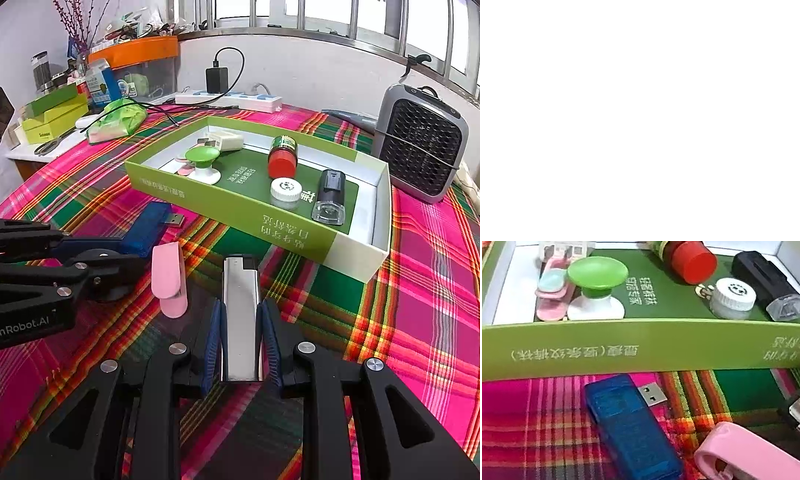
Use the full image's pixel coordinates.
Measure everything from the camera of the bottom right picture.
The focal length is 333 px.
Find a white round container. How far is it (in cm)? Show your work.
Location: (733, 299)
Edges: (712, 293), (754, 306)
Size in the image = √((754 - 712)² + (306 - 293)²) = 44 px
Real size ≈ 2.6 cm
Distance from the camera = focal length × real size / size in the image = 333 × 2.6 / 44 = 19.7 cm
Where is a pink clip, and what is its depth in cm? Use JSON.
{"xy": [754, 469], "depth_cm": 11.9}
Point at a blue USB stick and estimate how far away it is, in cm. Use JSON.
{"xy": [631, 431], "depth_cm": 13.1}
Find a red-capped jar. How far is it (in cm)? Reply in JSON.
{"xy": [682, 251], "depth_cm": 20.4}
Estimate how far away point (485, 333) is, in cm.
12.5
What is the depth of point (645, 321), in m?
0.139
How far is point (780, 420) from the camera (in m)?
0.163
